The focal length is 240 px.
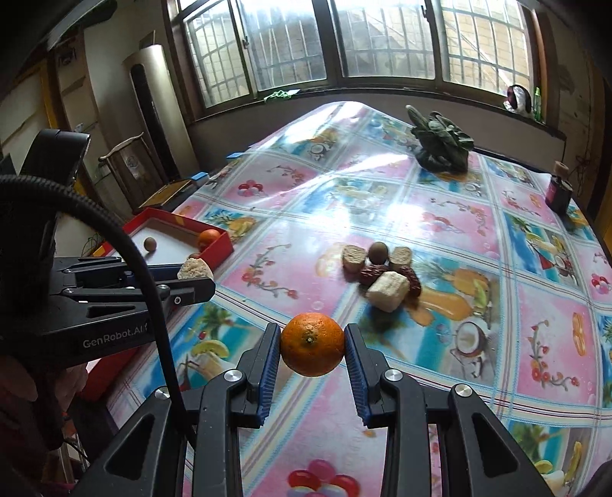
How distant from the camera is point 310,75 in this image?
1.19 meters

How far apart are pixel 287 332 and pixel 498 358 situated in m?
0.17

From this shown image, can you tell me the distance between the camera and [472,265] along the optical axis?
8.03 inches

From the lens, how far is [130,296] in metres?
0.10

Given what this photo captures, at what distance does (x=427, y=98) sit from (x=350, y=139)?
2.938 ft

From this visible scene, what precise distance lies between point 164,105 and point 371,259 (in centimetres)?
203.3

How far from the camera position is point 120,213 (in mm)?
1435

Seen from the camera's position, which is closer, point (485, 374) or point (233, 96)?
point (485, 374)

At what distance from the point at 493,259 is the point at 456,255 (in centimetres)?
4.9

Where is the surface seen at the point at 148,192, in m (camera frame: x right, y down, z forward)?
(-1.233, -0.614, 1.438)

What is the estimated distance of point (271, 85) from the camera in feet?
4.37

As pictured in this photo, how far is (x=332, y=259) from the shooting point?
24.3cm

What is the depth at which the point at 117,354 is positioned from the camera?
166 mm

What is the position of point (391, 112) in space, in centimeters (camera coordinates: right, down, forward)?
(45.0, -85.6, 99.9)

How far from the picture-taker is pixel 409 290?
0.617 feet

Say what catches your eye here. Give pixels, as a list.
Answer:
- black ribbed cable [126, 245]

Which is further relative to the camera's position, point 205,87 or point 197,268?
point 205,87
